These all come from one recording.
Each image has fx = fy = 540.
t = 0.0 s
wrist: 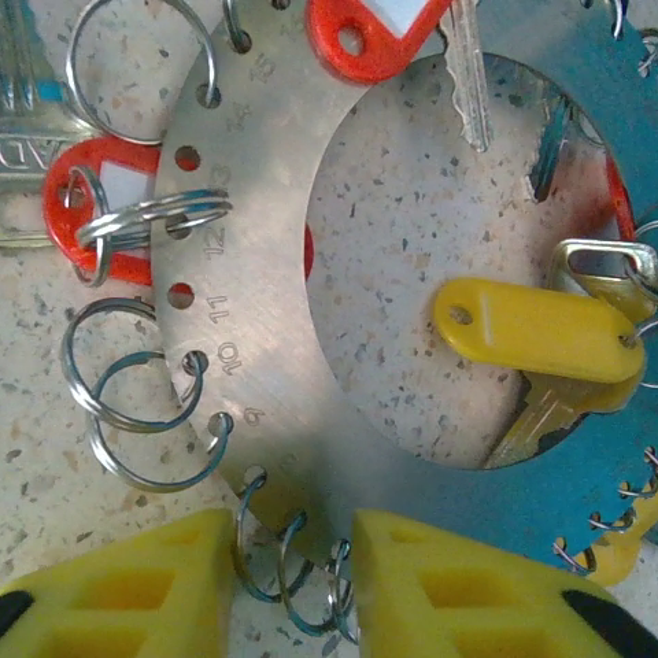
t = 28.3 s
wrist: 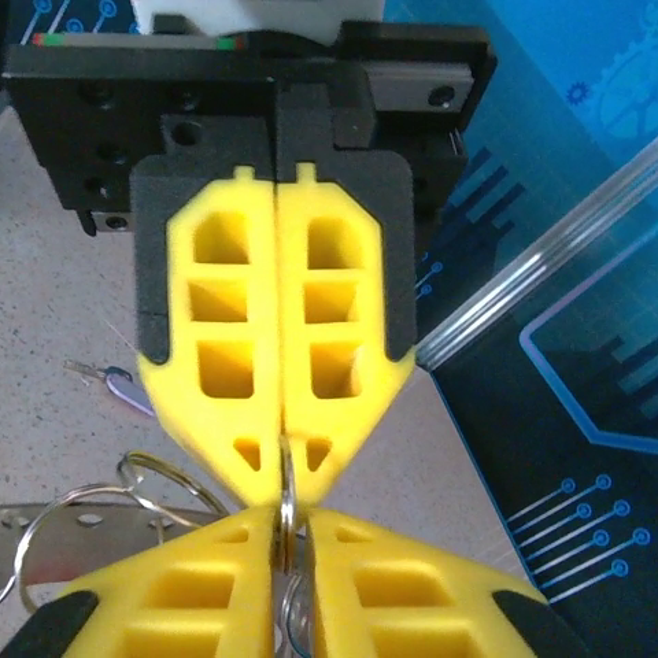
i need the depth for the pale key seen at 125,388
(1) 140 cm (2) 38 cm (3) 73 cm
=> 2
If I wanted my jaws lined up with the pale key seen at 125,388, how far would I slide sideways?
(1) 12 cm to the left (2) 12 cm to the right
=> 1
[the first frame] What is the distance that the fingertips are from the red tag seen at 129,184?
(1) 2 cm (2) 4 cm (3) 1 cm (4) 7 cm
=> 4
